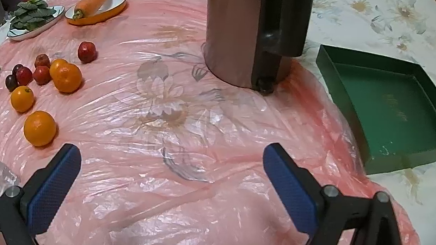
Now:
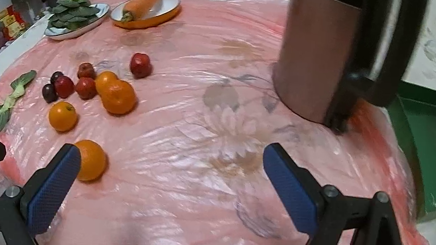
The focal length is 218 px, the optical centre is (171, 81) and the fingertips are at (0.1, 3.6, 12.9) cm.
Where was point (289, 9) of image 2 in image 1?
out of view
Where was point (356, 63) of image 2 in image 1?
[267, 27]
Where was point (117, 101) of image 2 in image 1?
[66, 80]
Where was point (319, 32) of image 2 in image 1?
[231, 5]
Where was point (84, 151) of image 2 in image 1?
[37, 118]
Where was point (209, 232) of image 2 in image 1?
[138, 175]
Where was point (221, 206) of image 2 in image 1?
[149, 153]
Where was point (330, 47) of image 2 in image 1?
[242, 16]
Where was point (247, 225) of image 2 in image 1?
[173, 170]
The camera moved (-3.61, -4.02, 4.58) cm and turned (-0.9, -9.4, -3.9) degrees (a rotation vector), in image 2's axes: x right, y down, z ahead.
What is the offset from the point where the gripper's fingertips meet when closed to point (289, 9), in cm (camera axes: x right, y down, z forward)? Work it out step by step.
Same point in image 1: out of view, so can't triangulate
Estimated depth ≈ 22.7 cm
Right of the camera ≈ 14.4 cm
Down from the camera ≈ -8.8 cm
Offset = (right, down, depth) − fingertips = (14.4, -8.8, 22.7) − (0.1, 3.6, 12.9) = (14.3, -12.4, 9.8) cm
Is that point where the fingertips would close? no
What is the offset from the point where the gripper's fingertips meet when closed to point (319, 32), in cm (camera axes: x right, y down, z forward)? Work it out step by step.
Same point in image 1: (231, 5)
Lens distortion: too large to triangulate
Estimated depth ≈ 18.0 cm
Right of the camera ≈ 15.1 cm
Down from the camera ≈ -5.0 cm
Offset = (right, down, depth) − fingertips = (15.1, -5.0, 18.0) − (0.1, 3.6, 12.9) = (15.0, -8.6, 5.1) cm
Is that point where the fingertips would close? no
